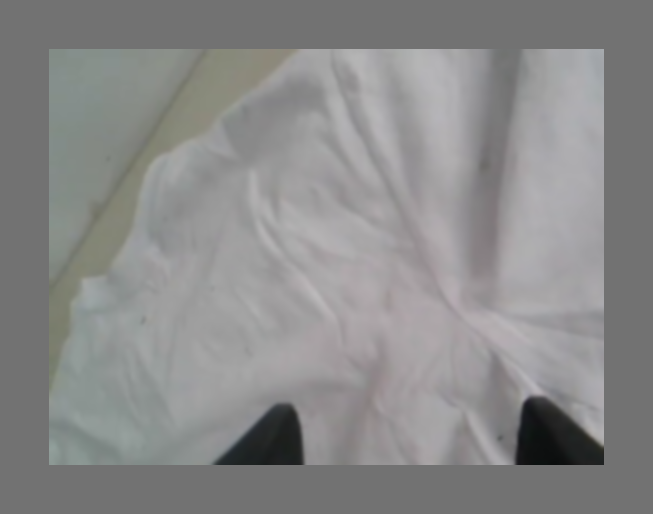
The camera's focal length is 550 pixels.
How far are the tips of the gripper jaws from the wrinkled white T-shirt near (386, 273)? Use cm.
approx 13.4 cm
